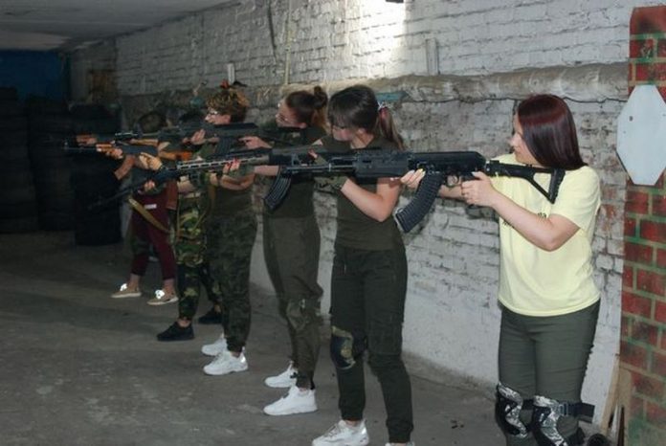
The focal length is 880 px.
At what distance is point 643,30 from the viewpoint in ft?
12.5

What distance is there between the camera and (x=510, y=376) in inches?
130

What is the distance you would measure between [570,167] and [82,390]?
3465mm

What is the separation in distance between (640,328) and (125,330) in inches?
164

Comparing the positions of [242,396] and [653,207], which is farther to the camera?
[242,396]

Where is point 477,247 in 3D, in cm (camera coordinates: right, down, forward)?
(86, 14, 521)

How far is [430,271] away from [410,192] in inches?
21.0

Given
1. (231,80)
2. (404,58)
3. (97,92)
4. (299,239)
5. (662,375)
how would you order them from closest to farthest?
(662,375)
(299,239)
(404,58)
(231,80)
(97,92)

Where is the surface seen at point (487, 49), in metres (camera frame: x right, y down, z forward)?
(0.88, -0.99, 5.02)

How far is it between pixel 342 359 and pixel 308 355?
0.73 meters

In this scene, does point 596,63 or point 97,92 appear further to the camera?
point 97,92

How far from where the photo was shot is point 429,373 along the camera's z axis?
18.2ft

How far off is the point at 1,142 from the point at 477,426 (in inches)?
348

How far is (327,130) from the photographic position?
4.94 metres

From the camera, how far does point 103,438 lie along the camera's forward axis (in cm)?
454

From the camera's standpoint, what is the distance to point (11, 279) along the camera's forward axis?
888cm

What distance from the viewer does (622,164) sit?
4027 mm

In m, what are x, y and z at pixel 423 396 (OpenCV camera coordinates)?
(0.53, 1.02, 5.14)

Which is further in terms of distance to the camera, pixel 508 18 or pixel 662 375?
pixel 508 18

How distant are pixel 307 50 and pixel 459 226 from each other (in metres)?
2.43

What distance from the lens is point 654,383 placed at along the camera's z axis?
3.85m

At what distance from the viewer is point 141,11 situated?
8945 millimetres

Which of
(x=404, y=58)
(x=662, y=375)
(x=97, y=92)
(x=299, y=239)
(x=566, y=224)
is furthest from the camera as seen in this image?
(x=97, y=92)
